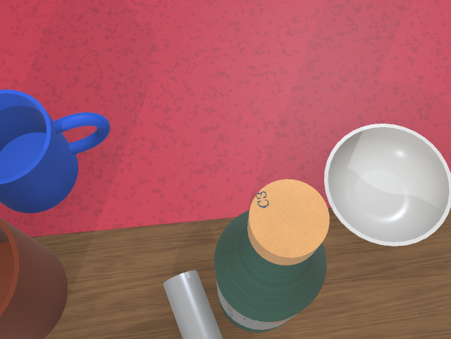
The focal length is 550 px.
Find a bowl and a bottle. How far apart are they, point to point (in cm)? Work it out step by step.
Bowl: at (388, 184), depth ≈ 44.5 cm
Bottle: at (273, 256), depth ≈ 20.5 cm
Gap in the image plane ≈ 11.6 cm
Depth gap = 44.5 - 20.5 = 24.0 cm
Distance = √(gap in the image plane² + depth gap²) = √(11.6² + 24.0²) = 26.7 cm
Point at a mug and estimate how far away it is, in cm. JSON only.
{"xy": [27, 145], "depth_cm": 45.7}
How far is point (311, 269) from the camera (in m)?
0.26
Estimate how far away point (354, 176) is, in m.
0.45
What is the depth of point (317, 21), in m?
0.50
